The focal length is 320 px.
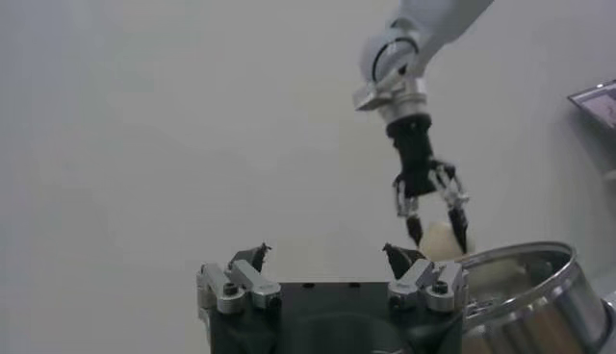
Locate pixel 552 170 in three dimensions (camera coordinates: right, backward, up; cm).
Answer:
(73.0, -93.7, 3.4)

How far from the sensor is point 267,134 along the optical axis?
780 mm

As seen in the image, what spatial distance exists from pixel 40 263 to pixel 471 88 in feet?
3.830

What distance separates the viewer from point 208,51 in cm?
78.8

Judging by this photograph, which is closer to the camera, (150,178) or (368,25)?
(150,178)

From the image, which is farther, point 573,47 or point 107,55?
point 573,47

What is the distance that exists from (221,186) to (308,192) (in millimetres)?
204

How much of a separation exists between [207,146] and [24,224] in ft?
1.318

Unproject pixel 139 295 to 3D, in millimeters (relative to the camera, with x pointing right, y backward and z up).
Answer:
(-355, -663, -239)

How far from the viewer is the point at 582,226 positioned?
0.906 meters

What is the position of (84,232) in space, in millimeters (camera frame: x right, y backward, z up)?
(-475, -668, -106)

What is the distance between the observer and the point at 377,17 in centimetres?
90.3

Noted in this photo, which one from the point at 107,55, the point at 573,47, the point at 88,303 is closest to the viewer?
the point at 88,303

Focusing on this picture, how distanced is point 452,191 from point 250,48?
62.9 centimetres

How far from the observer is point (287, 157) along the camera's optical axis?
2.554 ft

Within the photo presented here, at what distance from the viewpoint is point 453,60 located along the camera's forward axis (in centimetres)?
95.1

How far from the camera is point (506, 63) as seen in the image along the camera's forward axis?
99.1 centimetres

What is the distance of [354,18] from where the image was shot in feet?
2.917

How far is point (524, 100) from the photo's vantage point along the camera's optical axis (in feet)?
3.204

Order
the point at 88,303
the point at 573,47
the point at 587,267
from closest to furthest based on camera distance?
the point at 88,303
the point at 587,267
the point at 573,47

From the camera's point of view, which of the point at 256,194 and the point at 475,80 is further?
the point at 475,80

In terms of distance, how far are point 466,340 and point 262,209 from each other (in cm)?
51.7

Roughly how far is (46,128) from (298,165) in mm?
563
